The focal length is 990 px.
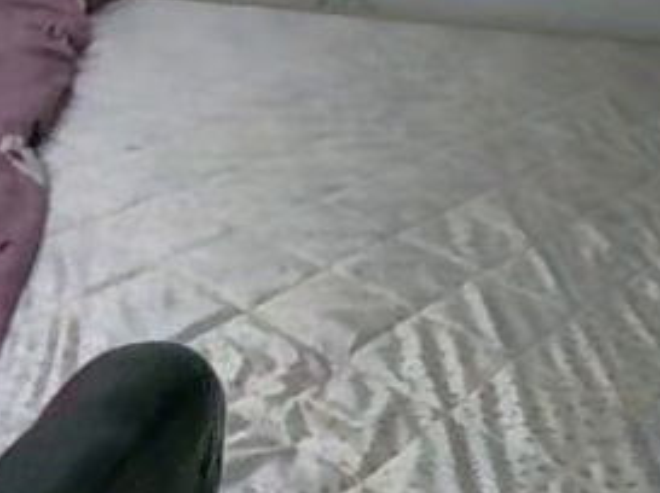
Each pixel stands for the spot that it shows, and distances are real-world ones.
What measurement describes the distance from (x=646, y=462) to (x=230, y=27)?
88.5cm

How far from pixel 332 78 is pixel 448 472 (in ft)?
2.26

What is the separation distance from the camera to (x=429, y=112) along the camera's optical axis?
116.9cm

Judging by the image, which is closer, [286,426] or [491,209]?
[286,426]

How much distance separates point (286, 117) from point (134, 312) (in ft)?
1.34

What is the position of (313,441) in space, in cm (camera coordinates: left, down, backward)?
(1.1, 13.0, -65.6)

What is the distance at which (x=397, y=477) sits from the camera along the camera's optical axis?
2.067ft

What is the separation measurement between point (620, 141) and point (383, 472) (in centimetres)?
66.7

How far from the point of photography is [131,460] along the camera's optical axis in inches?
3.10

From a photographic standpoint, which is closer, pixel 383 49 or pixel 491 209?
pixel 491 209

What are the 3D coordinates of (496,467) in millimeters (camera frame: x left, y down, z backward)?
(-111, 149, -644)

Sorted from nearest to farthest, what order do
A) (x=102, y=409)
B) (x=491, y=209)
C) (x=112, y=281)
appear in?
(x=102, y=409) → (x=112, y=281) → (x=491, y=209)

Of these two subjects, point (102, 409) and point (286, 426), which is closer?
point (102, 409)

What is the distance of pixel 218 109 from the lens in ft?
3.64

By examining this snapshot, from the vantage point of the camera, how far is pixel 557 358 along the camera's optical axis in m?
0.76

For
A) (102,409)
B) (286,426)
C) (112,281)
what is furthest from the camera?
(112,281)

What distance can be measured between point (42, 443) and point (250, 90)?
1.11 m

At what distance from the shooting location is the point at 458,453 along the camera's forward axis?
2.148 ft

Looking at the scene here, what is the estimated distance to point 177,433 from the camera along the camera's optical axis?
3.51 inches

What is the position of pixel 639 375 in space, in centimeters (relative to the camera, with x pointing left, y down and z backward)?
(-24.3, 10.1, -74.6)

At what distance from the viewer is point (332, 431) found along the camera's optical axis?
2.190 feet

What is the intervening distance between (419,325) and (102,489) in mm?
716

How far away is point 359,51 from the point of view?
4.338 feet
